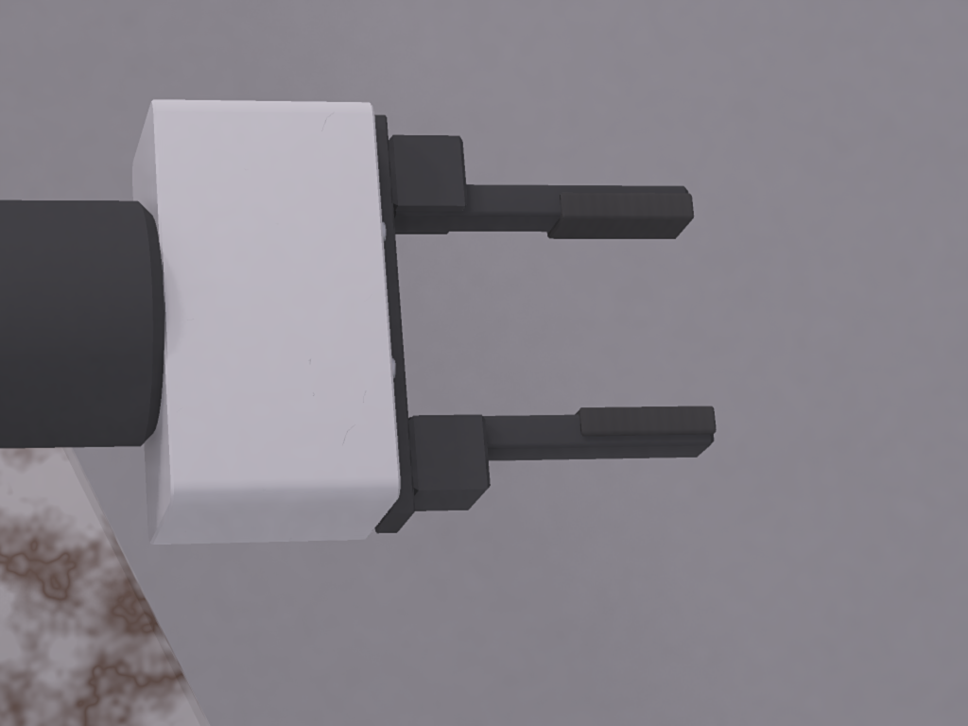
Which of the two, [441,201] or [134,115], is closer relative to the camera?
[441,201]

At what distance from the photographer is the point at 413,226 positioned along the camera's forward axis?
2.273ft

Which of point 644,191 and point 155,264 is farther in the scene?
point 644,191

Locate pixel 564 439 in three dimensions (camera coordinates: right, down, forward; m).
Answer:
(0.019, 0.018, 0.676)

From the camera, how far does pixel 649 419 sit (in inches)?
26.82

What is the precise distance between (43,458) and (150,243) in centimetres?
18.6

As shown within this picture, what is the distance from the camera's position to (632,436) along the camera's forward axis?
681 mm

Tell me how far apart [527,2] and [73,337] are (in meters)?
1.095

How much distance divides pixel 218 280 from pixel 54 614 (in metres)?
0.188

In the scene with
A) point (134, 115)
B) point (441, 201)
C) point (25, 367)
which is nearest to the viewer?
point (25, 367)

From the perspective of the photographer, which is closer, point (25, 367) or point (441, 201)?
point (25, 367)

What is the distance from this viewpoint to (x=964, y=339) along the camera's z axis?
1.640 m

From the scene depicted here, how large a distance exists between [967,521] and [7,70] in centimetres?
63.1

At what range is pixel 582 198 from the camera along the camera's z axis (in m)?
0.694

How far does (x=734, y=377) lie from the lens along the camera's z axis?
1634 millimetres

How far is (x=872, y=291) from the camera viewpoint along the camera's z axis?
1.648 m

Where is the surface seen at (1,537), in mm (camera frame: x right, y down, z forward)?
(-139, 50, 810)

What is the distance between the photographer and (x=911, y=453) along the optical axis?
1621mm

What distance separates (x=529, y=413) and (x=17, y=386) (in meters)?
1.003

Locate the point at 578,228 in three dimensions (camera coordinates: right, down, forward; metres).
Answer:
(0.023, -0.034, 0.700)

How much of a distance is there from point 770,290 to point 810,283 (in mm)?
24

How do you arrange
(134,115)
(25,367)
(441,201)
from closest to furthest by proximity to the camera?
(25,367) < (441,201) < (134,115)

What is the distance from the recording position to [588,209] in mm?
694
